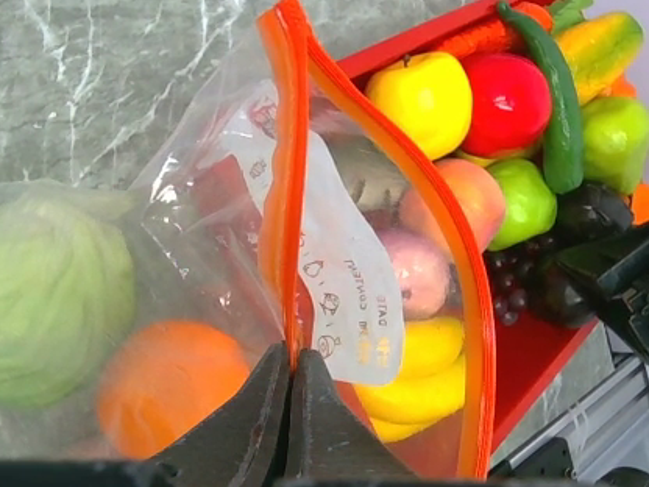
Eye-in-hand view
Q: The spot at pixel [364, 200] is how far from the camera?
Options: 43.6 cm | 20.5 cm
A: 43.6 cm
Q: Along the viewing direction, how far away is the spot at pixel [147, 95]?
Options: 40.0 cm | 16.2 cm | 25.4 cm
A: 40.0 cm
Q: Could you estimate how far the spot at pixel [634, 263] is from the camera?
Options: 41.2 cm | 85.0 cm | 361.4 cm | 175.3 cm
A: 41.2 cm
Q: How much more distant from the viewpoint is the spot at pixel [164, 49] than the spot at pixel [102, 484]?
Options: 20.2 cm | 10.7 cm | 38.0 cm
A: 38.0 cm
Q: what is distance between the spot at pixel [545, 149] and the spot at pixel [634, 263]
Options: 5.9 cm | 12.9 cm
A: 12.9 cm
